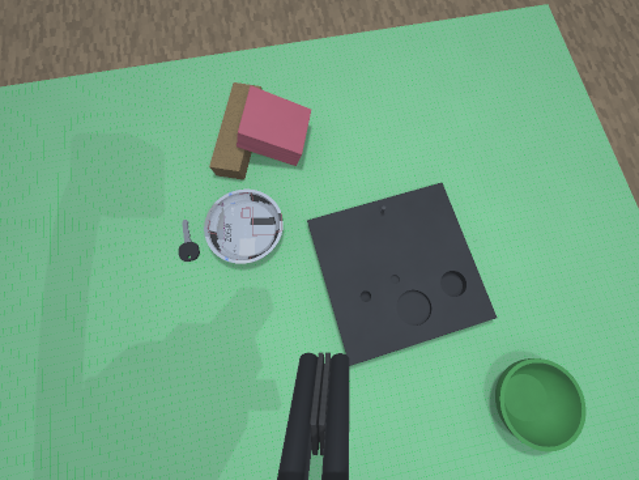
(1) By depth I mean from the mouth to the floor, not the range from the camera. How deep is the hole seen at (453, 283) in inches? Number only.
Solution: 0.5
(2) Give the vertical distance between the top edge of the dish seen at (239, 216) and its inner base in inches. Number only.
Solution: 0.5
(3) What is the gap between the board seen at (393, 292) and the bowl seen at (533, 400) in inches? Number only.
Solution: 1.8
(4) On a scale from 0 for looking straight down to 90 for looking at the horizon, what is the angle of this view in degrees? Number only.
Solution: 17
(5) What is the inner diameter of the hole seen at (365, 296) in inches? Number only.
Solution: 0.5
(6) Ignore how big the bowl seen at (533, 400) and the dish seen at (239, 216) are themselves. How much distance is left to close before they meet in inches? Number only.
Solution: 10.6
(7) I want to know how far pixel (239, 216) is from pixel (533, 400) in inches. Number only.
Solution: 14.9
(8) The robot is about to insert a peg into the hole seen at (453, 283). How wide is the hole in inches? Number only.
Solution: 1.1
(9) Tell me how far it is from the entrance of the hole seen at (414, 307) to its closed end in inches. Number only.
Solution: 0.3
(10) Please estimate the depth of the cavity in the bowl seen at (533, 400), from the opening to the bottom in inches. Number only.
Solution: 1.2
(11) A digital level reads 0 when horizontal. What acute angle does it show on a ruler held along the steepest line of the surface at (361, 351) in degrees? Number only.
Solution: 0
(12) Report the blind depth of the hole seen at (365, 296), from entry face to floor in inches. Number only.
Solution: 0.4
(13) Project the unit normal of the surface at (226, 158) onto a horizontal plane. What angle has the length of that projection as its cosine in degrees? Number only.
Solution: 90
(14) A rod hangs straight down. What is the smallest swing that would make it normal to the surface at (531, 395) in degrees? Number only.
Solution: 0
